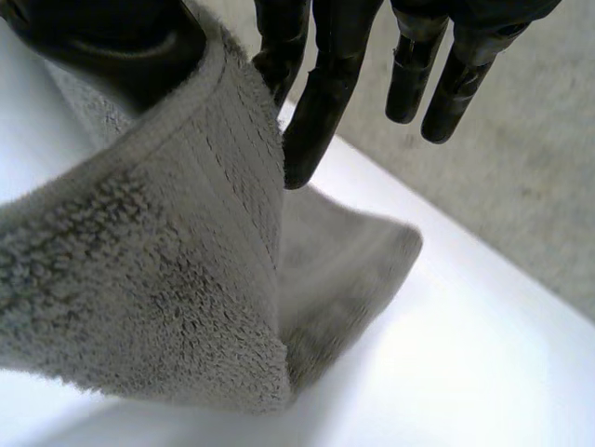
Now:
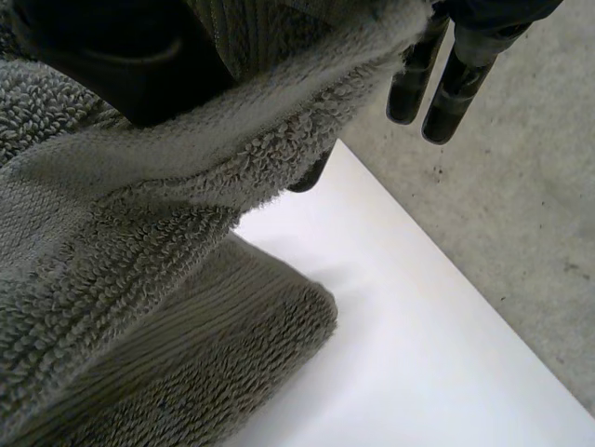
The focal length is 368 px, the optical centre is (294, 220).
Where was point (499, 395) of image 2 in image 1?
[491, 297]
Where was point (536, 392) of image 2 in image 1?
[517, 290]
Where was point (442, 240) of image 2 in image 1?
[426, 192]
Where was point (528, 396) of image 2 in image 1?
[512, 293]
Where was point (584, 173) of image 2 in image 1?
[522, 118]
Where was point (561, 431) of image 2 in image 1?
[538, 312]
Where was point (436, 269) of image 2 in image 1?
[426, 216]
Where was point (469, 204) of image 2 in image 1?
[441, 159]
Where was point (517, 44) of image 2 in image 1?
hidden
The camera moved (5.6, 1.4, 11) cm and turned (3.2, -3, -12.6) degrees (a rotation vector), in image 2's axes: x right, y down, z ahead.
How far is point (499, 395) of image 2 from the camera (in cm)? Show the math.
Match in image 1: (491, 297)
Lens distortion: small
Corrected for the turn = (491, 297) rotated by (-3.2, 3, 12.6) degrees = (495, 367)
Disparity in y = 367 - 395 = -28 px
Pixels from centre = 367 - 220 = 147 px
Depth = (focal length · move down - pixels from centre · move ahead) / disparity = (368 · 1.4 - 147 · 11) / (-28) = (515.2 - 1617) / (-28) = -1101.8 / (-28) = 39.4 cm
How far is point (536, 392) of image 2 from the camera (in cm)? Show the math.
Match in image 1: (517, 290)
Lens distortion: small
Corrected for the turn = (517, 290) rotated by (-3.2, 3, 12.6) degrees = (524, 366)
Disparity in y = 366 - 392 = -26 px
Pixels from centre = 366 - 220 = 146 px
Depth = (focal length · move down - pixels from centre · move ahead) / disparity = (368 · 1.4 - 146 · 11) / (-26) = (515.2 - 1606) / (-26) = -1090.8 / (-26) = 42.0 cm
